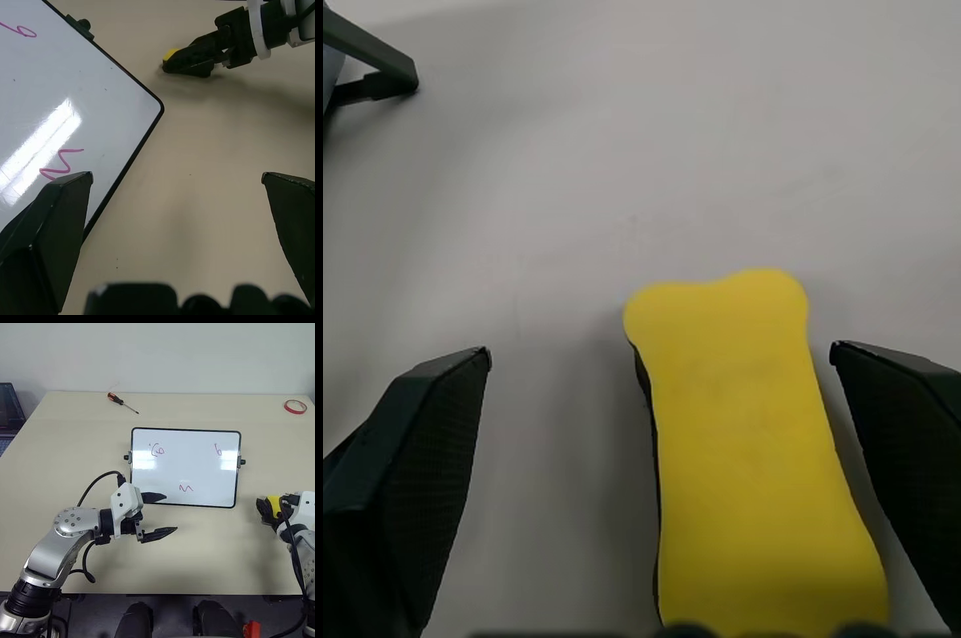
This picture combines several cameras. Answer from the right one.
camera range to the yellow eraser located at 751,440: 90mm.
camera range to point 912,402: 77mm.
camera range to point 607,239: 137mm.
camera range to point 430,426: 70mm.
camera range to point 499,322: 124mm.
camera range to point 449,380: 77mm.
